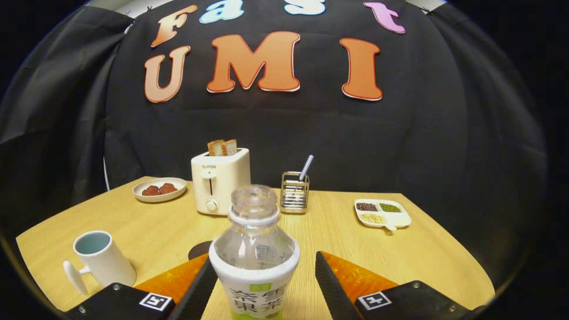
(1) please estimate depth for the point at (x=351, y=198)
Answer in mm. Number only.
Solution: 540
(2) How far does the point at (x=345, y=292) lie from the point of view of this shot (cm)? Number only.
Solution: 7.9
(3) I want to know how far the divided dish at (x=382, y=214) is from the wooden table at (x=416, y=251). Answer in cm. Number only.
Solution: 14.9
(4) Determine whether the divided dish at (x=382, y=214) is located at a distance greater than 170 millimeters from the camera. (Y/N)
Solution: Y
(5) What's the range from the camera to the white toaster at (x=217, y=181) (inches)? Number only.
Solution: 16.2
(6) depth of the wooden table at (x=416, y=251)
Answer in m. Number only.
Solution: 0.278
